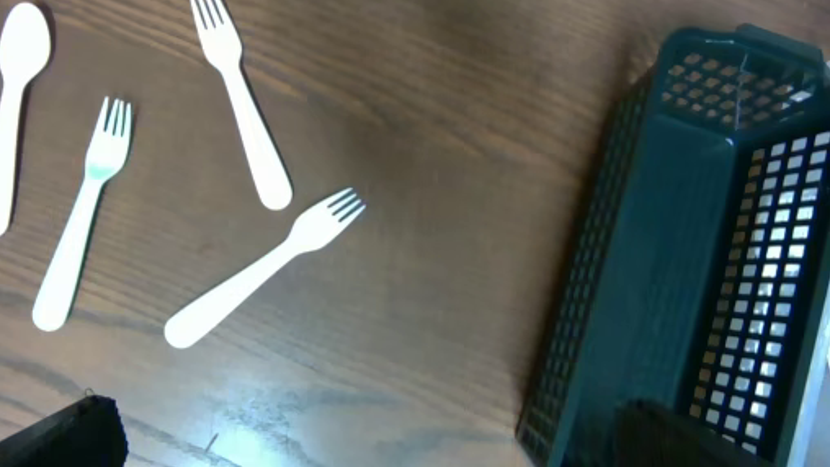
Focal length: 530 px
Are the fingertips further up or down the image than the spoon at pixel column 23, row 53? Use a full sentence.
In the image, the fingertips appear further down.
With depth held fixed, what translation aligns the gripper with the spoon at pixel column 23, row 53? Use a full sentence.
Along its own axes, the gripper should go toward the spoon at pixel column 23, row 53 by 23.6 cm to the left and 2.8 cm up.
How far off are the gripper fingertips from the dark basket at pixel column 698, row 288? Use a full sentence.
Right now, the dark basket at pixel column 698, row 288 is 37.6 cm from the gripper tips.
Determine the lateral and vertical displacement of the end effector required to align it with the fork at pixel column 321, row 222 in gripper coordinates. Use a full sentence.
The alignment correction needed for the fork at pixel column 321, row 222 in the end effector's frame is 2.9 cm to the left and 7.9 cm down.
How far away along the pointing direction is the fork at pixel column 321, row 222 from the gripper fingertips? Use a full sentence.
Depth-wise, along the approach, the fork at pixel column 321, row 222 lies in front of the fingers by 26.3 cm.
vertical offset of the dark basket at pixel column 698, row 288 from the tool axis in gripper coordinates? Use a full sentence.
In the gripper's frame, the vertical correction needed to align with the dark basket at pixel column 698, row 288 is 12.8 cm down.
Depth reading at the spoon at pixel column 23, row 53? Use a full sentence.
In camera coordinates, the spoon at pixel column 23, row 53 has a depth of 36.4 cm.
